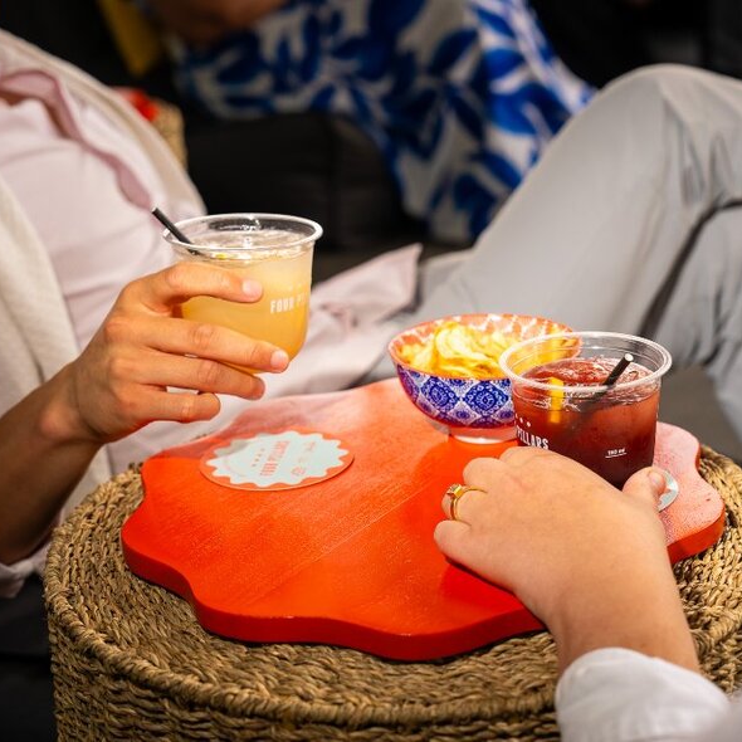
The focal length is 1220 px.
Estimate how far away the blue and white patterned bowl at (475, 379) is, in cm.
108.3
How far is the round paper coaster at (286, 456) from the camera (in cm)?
109.4
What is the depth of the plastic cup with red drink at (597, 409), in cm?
93.9
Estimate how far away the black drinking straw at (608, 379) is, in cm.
92.3
